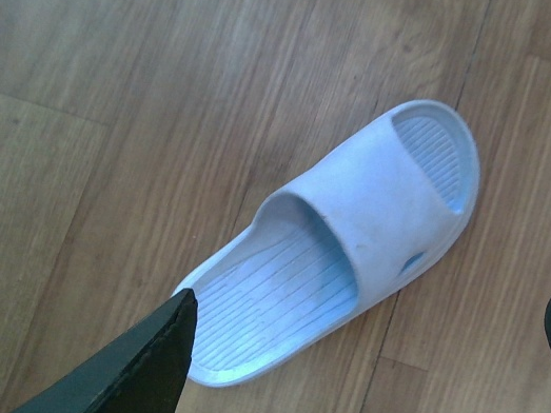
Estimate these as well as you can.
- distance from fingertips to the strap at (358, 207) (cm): 13.5
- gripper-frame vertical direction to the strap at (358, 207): down
